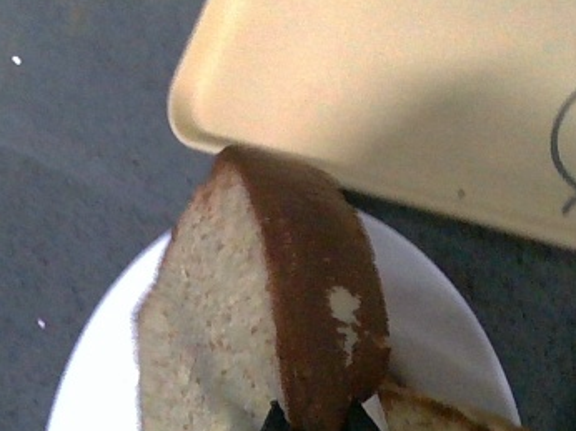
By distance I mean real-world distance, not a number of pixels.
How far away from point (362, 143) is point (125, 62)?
18.0 centimetres

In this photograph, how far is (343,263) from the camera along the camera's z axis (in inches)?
4.19

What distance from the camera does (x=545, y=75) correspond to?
7.88 inches

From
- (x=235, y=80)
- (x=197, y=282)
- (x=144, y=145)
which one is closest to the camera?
(x=197, y=282)

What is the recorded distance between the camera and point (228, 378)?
11.4cm

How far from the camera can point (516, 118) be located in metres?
0.20

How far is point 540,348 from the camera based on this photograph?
17.8 centimetres

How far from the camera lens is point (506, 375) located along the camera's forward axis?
180 millimetres

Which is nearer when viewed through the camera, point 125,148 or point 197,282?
point 197,282

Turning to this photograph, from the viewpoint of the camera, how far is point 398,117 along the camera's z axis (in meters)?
0.23

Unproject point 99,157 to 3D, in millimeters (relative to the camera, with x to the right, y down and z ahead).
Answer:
(-101, -31, 354)

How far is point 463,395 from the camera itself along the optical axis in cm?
17.9

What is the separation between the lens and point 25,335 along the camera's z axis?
0.35 m

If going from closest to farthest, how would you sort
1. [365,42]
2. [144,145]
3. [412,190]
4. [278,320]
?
1. [278,320]
2. [412,190]
3. [365,42]
4. [144,145]

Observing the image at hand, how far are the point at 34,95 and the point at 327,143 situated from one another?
0.837 feet

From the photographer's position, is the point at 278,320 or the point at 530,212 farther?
the point at 530,212

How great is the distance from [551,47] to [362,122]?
6.5 cm

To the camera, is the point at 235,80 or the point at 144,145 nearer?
the point at 235,80

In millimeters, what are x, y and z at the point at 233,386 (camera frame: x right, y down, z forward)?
(-9, 29, 112)

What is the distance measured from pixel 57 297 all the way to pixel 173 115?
0.408 feet

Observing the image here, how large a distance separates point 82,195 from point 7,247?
7.7cm

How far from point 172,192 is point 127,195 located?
36mm

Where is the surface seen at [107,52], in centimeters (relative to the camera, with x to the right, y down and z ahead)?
(-10.2, -9.1, 37.8)
